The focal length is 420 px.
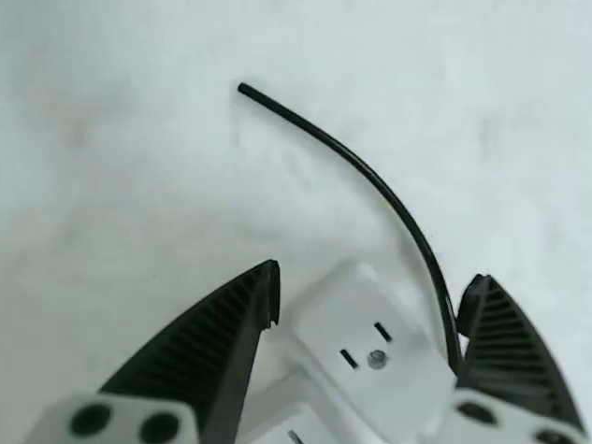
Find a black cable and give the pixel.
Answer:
[371, 180]

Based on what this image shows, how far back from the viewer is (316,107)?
0.137m

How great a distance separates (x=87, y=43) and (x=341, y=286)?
0.372 feet

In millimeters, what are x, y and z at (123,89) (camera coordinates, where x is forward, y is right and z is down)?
(140, -56, -43)

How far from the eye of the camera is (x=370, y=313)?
125mm

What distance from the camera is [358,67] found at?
13.5 cm

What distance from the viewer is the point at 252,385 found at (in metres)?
0.145

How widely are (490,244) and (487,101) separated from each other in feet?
0.150

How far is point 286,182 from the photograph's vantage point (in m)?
0.139

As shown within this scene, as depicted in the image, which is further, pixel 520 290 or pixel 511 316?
pixel 520 290

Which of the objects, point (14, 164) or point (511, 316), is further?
point (14, 164)

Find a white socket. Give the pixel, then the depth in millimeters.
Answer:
(367, 349), 125 millimeters

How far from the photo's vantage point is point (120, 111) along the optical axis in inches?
5.53

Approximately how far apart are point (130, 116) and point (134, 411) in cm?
9.9

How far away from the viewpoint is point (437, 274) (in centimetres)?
13.4

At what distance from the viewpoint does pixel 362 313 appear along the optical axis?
0.125m

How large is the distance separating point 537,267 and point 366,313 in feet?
0.197

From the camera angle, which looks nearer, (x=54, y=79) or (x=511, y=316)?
(x=511, y=316)

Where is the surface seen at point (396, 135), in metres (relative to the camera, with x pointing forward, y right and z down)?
(0.136, 0.032, -0.028)
